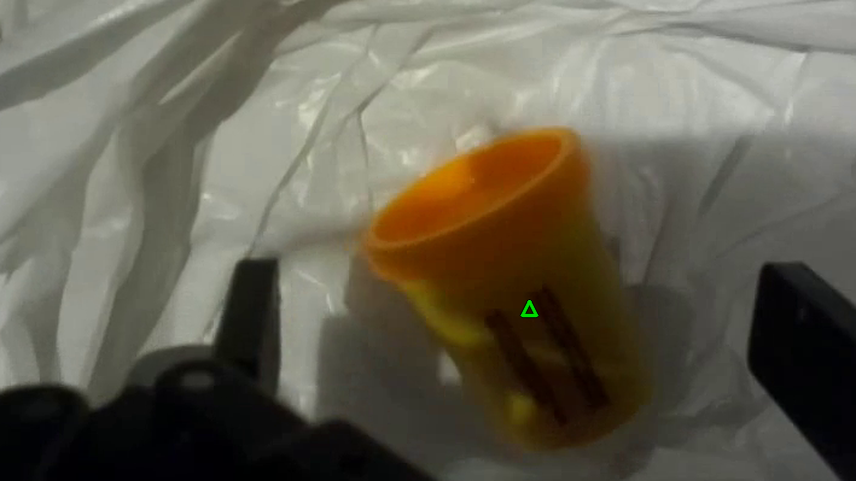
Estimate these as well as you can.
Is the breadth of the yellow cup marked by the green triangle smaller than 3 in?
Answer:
yes
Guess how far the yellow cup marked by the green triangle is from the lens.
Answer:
6.7 in
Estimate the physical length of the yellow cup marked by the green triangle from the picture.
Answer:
2.6 in
